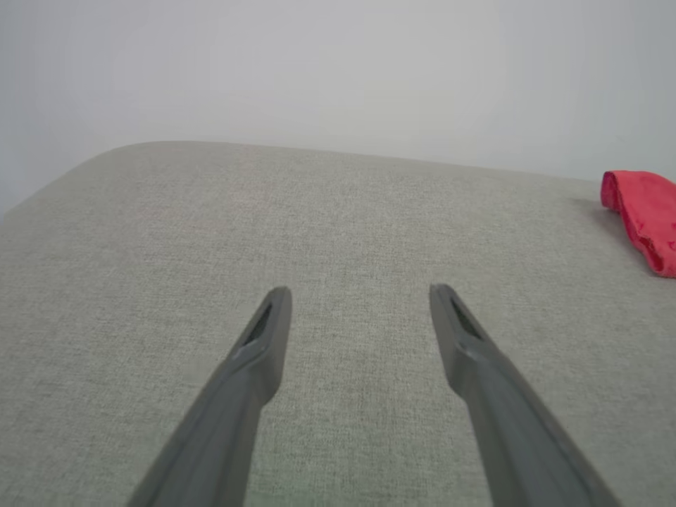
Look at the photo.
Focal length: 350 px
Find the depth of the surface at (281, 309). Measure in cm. 9.5
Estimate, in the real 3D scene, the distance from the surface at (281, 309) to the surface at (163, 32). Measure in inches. 22.7
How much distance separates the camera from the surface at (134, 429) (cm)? 16.9
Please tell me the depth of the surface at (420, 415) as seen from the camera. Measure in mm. 173
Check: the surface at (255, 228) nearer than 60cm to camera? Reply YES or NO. YES.
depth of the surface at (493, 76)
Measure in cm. 50.1
